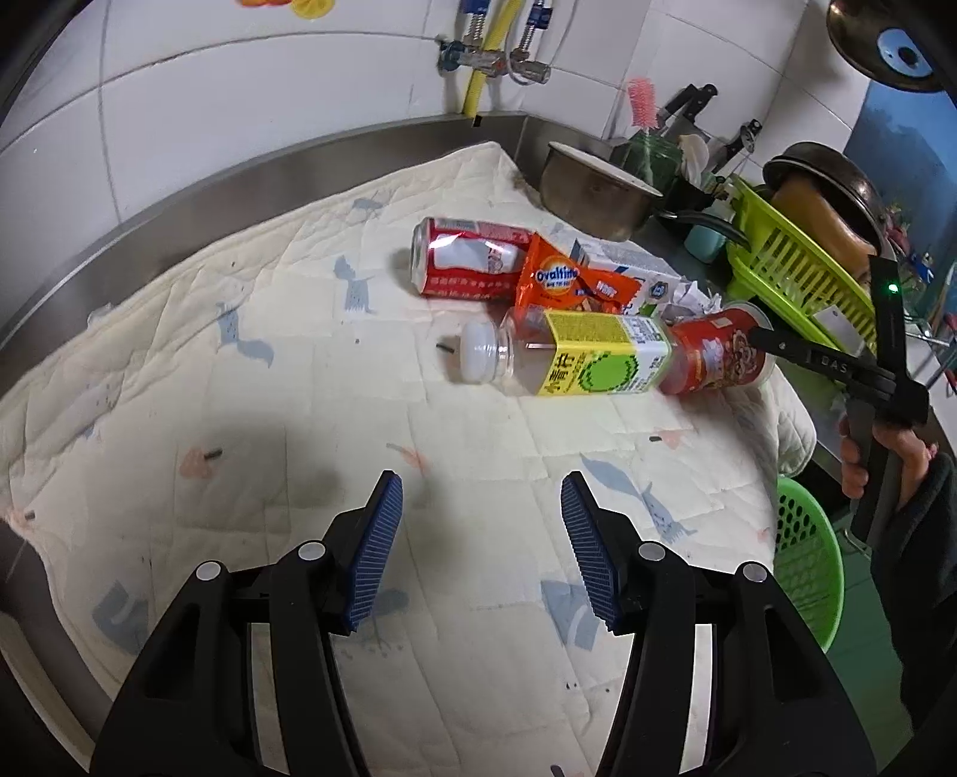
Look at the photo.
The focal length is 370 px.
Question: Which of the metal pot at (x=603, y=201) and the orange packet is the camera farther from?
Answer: the metal pot

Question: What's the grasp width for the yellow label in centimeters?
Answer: 6 centimetres

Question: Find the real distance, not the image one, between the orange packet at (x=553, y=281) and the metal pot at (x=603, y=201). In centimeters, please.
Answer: 26 centimetres

